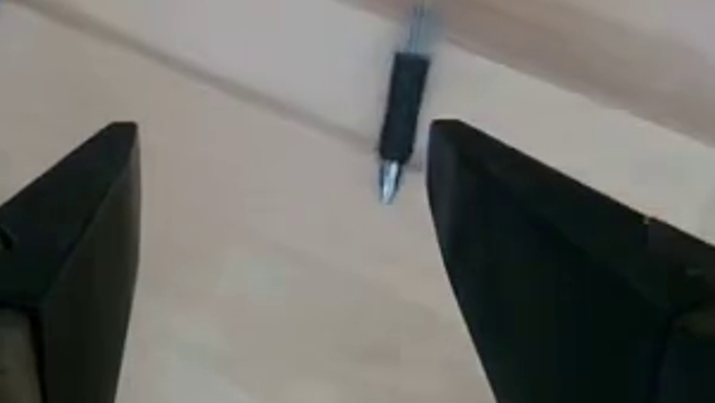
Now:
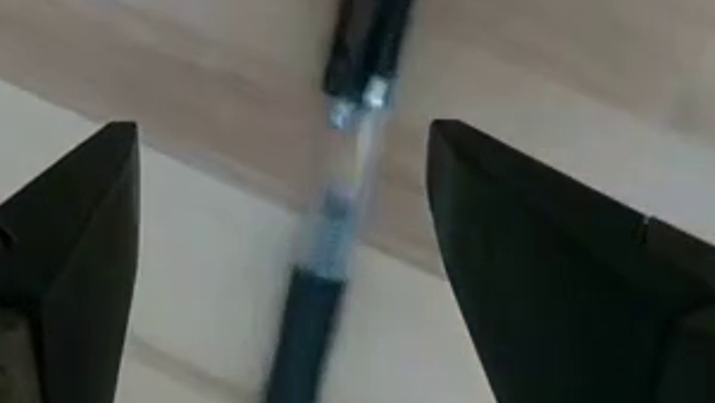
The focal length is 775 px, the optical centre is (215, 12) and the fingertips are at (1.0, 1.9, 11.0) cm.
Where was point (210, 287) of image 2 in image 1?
[342, 71]
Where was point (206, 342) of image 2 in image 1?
[337, 106]
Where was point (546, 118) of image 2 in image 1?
out of view
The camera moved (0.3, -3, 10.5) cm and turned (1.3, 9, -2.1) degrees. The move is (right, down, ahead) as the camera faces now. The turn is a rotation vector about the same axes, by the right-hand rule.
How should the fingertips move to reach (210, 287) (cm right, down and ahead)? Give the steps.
Same point in image 1: (342, 71)
Lens distortion: small
Without the rotation = (342, 71) rotated by (-1.3, -9, 2.1) degrees = (217, 90)
Parallax in y = 90 - 287 = -197 px
Pixels from centre = 90 - 12 = 78 px
Depth = (focal length * move down - pixels from centre * move ahead) / parallax = (775 * (-3) - 78 * 10.5) / (-197) = (-2325 - 819) / (-197) = -3144 / (-197) = 16.0 cm
Right of the camera = (x - centre x) * depth / focal length = (210 - 215) * 16.0 / 775 = -0.1 cm
Down from the camera = (y - centre y) * depth / focal length = (287 - 12) * 16.0 / 775 = 5.7 cm
Offset = (right, down, depth) - fingertips = (-0.1, 5.7, 16.0) - (1.0, 1.9, 11.0) = (-1.1, 3.8, 5.0) cm
Between the fingers? no
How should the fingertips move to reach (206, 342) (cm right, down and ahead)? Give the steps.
Same point in image 1: (337, 106)
Lens distortion: small
Without the rotation = (337, 106) rotated by (-1.3, -9, 2.1) degrees = (211, 125)
Parallax in y = 125 - 342 = -217 px
Pixels from centre = 125 - 12 = 113 px
Depth = (focal length * move down - pixels from centre * move ahead) / parallax = (775 * (-3) - 113 * 10.5) / (-217) = (-2325 - 1186.5) / (-217) = -3511.5 / (-217) = 16.2 cm
Right of the camera = (x - centre x) * depth / focal length = (206 - 215) * 16.2 / 775 = -0.2 cm
Down from the camera = (y - centre y) * depth / focal length = (342 - 12) * 16.2 / 775 = 6.9 cm
Offset = (right, down, depth) - fingertips = (-0.2, 6.9, 16.2) - (1.0, 1.9, 11.0) = (-1.2, 5.0, 5.2) cm
Between the fingers? no
